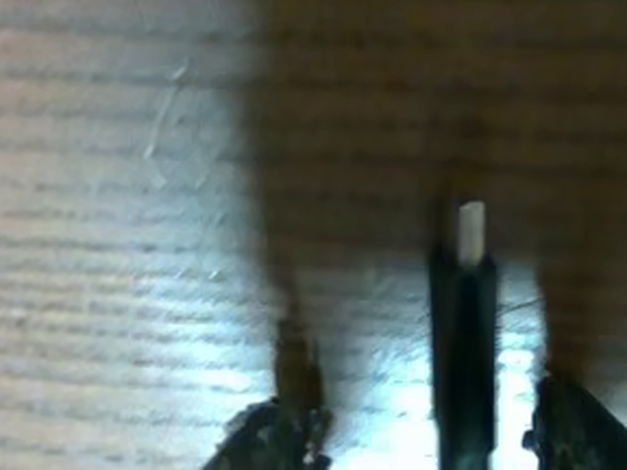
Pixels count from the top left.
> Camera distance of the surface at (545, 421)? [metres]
0.09
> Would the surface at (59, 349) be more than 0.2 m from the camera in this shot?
No
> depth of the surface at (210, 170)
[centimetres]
9
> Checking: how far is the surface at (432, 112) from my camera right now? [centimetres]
8
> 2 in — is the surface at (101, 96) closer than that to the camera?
No
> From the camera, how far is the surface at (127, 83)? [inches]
3
